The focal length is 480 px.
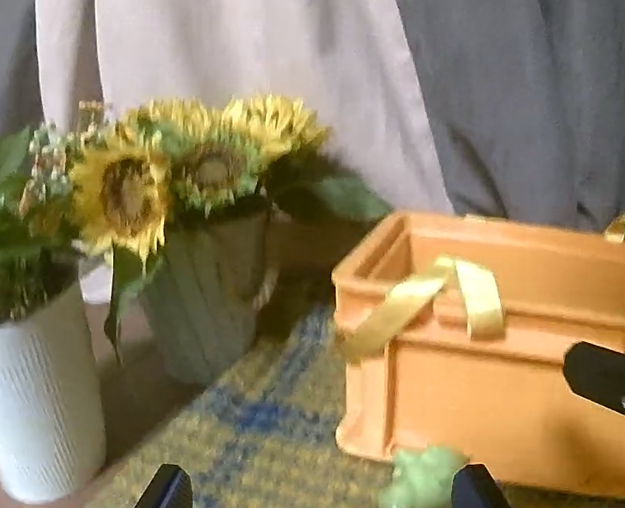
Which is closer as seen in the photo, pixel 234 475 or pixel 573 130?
pixel 234 475

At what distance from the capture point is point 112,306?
0.333 metres

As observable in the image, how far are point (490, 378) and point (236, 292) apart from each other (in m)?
0.229

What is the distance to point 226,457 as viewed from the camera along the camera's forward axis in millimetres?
335

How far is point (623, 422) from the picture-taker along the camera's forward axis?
0.816 feet

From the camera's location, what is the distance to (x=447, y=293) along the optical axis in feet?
0.857

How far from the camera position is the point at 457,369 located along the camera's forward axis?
28.5cm

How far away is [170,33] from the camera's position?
0.476 m

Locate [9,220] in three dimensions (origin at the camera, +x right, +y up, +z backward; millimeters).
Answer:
(-191, 30, -260)

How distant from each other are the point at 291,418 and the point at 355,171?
0.859ft

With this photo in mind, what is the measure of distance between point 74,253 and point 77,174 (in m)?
0.058

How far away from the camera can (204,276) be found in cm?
39.5

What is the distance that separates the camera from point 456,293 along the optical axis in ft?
0.850

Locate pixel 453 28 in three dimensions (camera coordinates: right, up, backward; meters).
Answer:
(0.126, 0.216, -0.397)

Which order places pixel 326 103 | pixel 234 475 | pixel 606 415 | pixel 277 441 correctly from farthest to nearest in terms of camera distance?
pixel 326 103 → pixel 277 441 → pixel 234 475 → pixel 606 415

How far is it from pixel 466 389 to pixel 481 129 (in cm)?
25.9

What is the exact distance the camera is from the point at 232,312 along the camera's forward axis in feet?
1.384

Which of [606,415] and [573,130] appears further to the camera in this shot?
[573,130]

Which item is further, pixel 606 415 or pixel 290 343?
pixel 290 343

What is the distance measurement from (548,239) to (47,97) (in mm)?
652

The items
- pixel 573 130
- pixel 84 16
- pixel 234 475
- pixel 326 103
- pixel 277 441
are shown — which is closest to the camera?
pixel 234 475

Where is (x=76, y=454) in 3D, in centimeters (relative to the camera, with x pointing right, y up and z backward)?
(-18.0, -14.3, -30.4)

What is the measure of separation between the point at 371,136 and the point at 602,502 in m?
0.401
